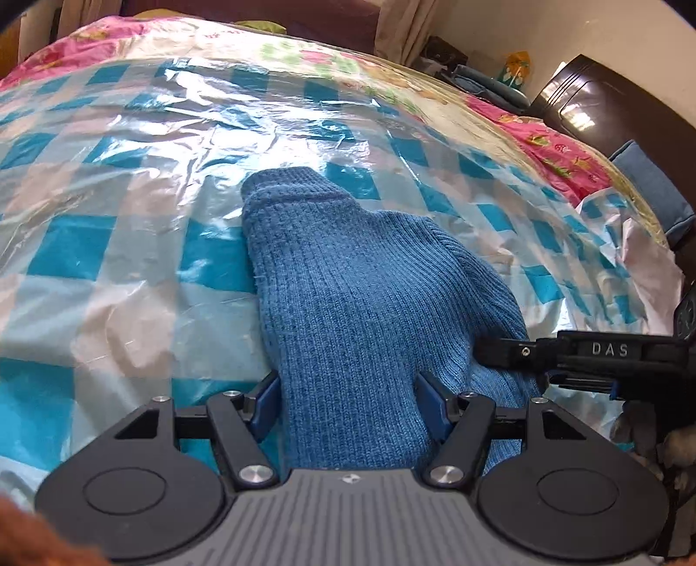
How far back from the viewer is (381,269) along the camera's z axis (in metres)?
0.184

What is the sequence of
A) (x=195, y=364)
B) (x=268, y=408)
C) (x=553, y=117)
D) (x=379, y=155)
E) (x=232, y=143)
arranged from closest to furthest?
(x=268, y=408), (x=195, y=364), (x=232, y=143), (x=379, y=155), (x=553, y=117)

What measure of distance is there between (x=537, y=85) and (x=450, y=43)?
0.741 meters

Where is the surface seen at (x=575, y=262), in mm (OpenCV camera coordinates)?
(357, -63, 422)

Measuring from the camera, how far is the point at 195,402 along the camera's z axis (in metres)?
0.139

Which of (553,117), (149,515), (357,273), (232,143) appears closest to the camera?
(149,515)

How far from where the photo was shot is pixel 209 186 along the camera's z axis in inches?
8.88

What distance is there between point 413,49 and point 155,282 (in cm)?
210.8

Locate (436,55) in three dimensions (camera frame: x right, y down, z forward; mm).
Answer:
(541, -1567, 1560)

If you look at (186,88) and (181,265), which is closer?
(181,265)

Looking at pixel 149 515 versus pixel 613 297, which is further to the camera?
pixel 613 297

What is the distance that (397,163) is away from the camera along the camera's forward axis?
0.356m

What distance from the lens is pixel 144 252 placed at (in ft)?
0.555

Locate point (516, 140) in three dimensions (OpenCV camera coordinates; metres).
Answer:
(0.504, -0.493, 0.803)

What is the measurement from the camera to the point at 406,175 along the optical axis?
347 millimetres

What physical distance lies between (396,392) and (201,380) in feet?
0.309

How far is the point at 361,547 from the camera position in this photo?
4.2 centimetres

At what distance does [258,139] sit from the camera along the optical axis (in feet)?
0.973

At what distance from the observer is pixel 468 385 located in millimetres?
166

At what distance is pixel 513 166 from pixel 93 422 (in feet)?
2.524

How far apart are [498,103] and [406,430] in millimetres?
1621

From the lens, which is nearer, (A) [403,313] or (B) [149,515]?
(B) [149,515]

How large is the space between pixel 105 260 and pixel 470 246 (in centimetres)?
31.2
